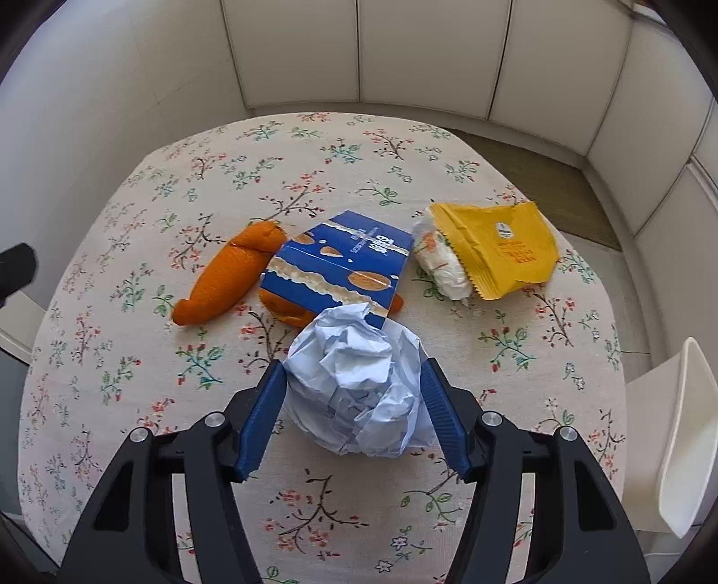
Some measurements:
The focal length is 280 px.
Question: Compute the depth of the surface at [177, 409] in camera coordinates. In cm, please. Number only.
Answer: 14.2

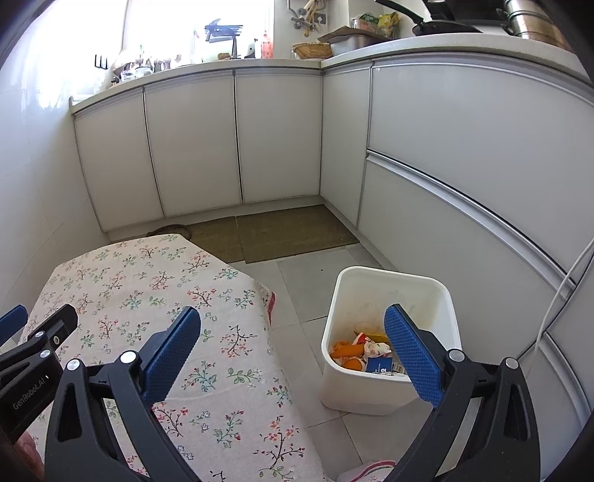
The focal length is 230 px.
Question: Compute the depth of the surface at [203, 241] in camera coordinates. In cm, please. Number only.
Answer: 97.9

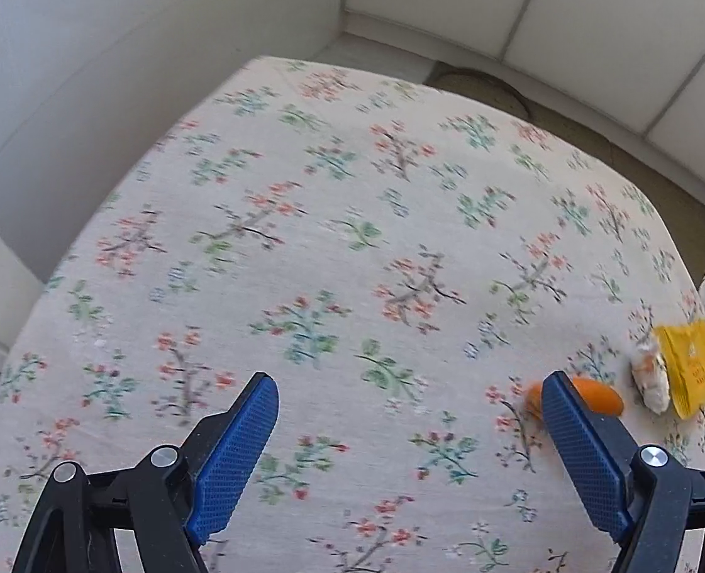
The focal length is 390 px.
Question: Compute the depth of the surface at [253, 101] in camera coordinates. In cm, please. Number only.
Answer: 31.0

